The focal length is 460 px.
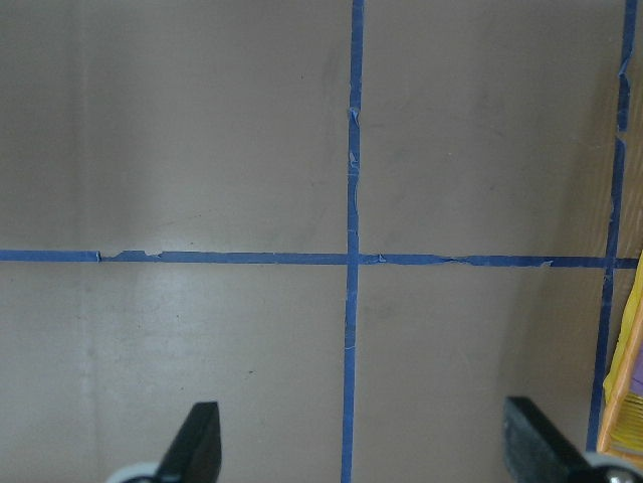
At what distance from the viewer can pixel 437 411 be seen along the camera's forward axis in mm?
442

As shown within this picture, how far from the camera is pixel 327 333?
17.04 inches

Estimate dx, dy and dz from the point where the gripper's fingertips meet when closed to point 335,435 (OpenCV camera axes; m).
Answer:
(-0.004, 0.129, 0.286)

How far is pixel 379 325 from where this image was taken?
43.2cm

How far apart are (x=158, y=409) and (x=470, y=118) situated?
394 mm

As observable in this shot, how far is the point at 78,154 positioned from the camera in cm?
41.2

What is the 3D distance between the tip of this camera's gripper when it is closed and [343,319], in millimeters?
272

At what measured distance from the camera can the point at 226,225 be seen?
42.0cm

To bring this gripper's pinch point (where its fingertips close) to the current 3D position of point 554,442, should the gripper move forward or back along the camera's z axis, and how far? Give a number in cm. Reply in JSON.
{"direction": "back", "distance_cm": 4.3}

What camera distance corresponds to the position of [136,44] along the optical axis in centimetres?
40.0

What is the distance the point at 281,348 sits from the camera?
43.5 centimetres

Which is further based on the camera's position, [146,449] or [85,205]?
[146,449]

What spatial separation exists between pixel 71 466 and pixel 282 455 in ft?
0.677

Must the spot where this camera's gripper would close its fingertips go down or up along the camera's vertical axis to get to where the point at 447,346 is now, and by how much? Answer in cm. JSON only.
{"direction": "down", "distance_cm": 4.1}

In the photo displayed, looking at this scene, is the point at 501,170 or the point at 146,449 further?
the point at 146,449

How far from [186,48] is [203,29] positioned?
0.022 m

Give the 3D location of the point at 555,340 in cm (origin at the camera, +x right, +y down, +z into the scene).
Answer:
(21.3, 9.5, 43.3)

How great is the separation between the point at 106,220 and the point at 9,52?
16.6 cm

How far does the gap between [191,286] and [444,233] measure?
23.6cm

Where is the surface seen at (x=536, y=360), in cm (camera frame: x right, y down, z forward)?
(19.6, 11.5, 43.6)

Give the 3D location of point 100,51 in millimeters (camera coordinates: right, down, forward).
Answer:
(-197, -162, 401)

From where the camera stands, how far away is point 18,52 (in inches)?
15.80

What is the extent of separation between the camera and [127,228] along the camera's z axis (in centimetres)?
42.0

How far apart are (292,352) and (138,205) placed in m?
0.195
